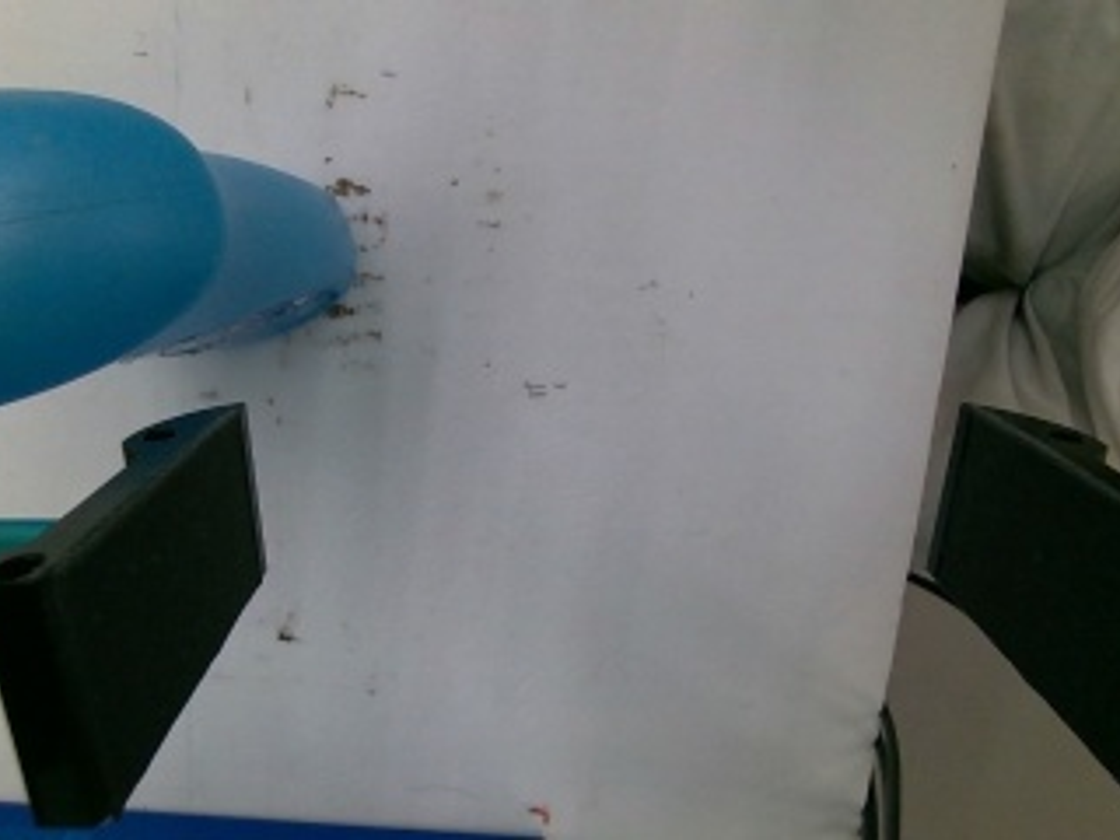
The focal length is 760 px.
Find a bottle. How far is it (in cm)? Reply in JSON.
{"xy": [26, 243], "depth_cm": 12.0}
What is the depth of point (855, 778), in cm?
33.3
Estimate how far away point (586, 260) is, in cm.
28.9
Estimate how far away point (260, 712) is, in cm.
31.7
